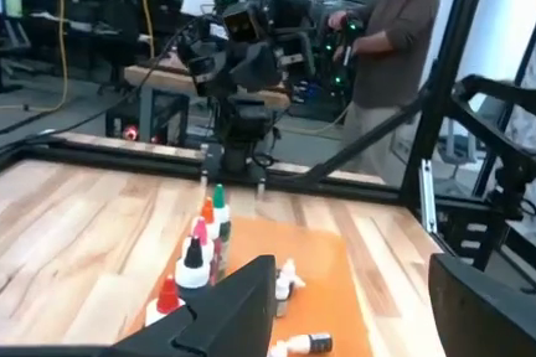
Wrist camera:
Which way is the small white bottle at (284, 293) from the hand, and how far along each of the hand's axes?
Approximately 5.0 cm to the left, 19.0 cm down and 29.0 cm forward.

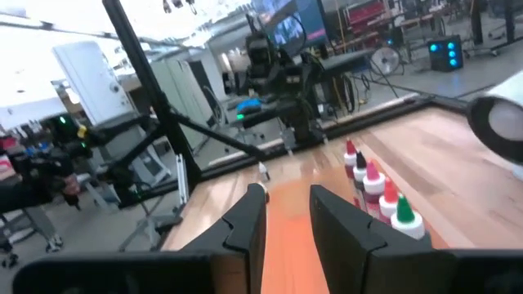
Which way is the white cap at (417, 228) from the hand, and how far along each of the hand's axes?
Approximately 12.6 cm to the right, 9.2 cm down and 9.9 cm forward.

